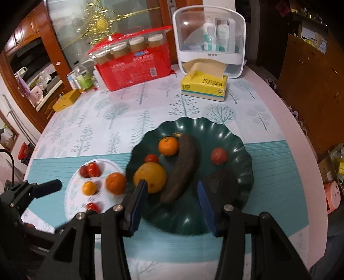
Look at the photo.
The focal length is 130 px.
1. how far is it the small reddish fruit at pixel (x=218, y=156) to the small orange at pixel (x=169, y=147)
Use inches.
Measured point to point, the small reddish fruit at pixel (x=218, y=156) and the small orange at pixel (x=169, y=147) are 3.7 in apart.
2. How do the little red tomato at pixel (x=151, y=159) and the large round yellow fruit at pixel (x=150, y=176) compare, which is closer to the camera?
Looking at the little red tomato at pixel (x=151, y=159) and the large round yellow fruit at pixel (x=150, y=176), the camera sits closer to the large round yellow fruit.
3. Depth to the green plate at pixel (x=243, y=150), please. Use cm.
From the viewpoint of this photo, the green plate at pixel (x=243, y=150) is 23.0 cm away.
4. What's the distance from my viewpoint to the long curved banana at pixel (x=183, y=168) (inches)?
From the viewpoint of this photo, the long curved banana at pixel (x=183, y=168) is 8.4 in away.
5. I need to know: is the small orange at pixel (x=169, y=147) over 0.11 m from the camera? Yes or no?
yes
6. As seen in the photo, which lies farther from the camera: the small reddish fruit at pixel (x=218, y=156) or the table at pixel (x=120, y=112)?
As for the small reddish fruit at pixel (x=218, y=156) and the table at pixel (x=120, y=112), the farther away is the table.
